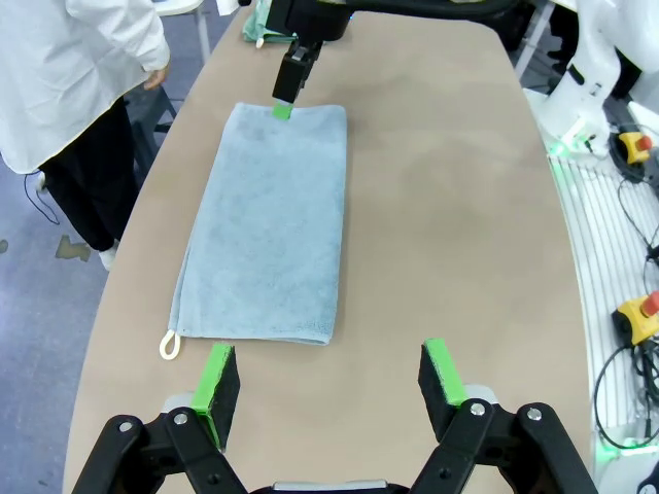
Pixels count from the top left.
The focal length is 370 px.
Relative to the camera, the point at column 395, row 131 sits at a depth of 52.5 centimeters.
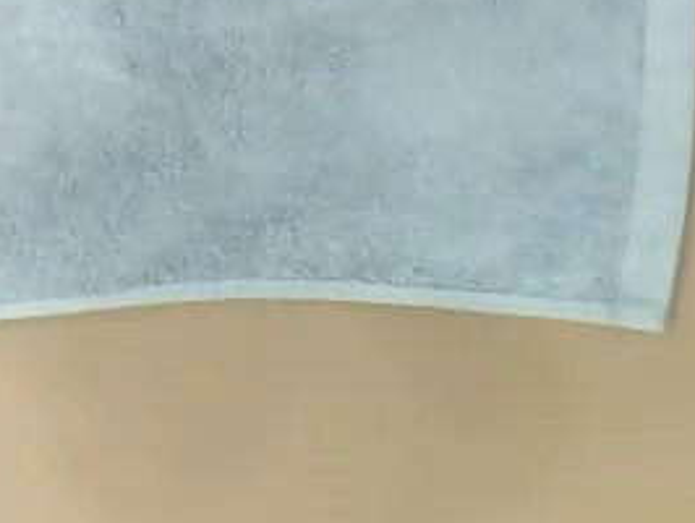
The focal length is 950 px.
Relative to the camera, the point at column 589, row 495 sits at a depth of 33.3 centimeters.
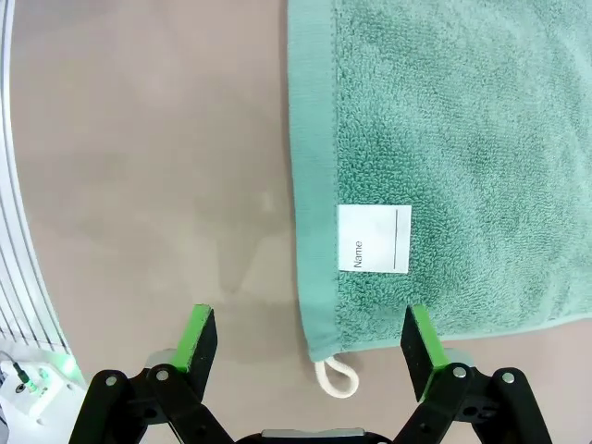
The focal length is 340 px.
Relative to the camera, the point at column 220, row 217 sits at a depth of 14.5 centimeters.
